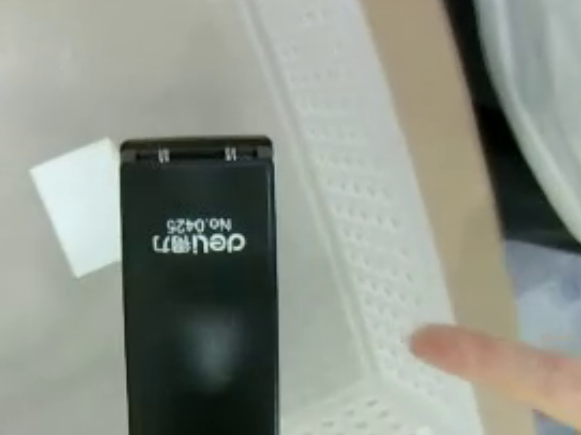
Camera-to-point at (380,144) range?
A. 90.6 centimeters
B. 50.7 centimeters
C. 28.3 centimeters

C

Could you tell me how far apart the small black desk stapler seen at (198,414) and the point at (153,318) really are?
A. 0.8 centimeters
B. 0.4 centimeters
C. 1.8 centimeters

C

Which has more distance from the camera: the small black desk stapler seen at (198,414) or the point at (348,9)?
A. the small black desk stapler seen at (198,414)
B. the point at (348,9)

B

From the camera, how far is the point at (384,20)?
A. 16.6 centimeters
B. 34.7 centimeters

B

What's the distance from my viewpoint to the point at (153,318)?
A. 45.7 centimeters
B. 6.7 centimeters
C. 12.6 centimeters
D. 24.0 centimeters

C

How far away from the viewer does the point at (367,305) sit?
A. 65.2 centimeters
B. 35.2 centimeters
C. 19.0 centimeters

B

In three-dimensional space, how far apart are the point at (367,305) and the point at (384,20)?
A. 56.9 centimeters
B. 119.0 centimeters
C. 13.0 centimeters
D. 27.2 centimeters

C

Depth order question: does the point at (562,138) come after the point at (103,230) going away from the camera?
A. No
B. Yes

B

